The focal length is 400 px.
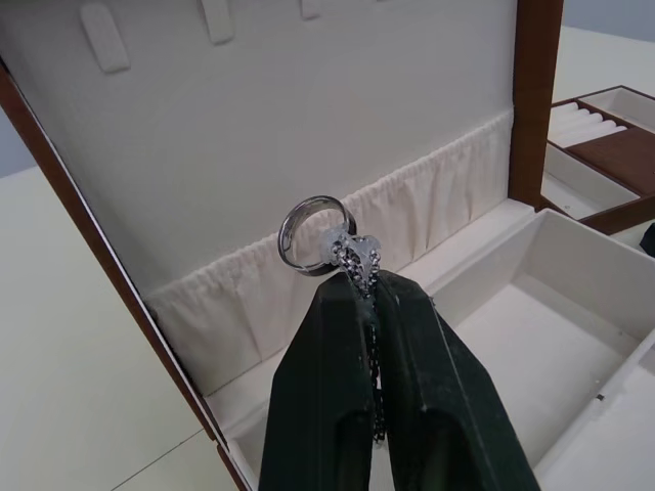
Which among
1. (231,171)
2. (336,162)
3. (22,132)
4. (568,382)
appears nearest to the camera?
(22,132)

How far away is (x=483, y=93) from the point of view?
0.23 m

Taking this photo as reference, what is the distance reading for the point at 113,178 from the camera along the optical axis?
12.5cm

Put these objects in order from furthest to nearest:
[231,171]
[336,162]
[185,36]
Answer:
[336,162]
[231,171]
[185,36]

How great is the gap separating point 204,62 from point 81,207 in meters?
0.06

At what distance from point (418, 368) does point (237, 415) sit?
0.406 feet

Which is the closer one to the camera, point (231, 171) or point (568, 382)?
point (231, 171)

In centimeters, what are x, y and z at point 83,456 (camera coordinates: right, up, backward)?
(-13.2, -11.4, -21.5)

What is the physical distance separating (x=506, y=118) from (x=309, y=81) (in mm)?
132

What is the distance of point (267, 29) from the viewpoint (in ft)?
0.46

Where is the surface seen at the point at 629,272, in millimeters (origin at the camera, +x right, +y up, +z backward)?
(165, -15, -219)

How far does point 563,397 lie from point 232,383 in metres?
0.17

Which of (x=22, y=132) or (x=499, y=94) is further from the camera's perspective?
(x=499, y=94)

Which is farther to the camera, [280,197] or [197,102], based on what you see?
[280,197]

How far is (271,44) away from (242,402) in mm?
141

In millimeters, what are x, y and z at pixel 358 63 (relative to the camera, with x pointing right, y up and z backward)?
(13, 76, -169)

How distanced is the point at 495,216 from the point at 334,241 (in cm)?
18.7

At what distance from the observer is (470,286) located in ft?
0.78

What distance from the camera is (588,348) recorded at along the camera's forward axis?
22.9cm

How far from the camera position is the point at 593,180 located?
1.039ft

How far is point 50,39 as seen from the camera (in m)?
0.10

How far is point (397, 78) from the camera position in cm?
18.5

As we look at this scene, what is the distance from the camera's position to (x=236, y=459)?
15.4cm
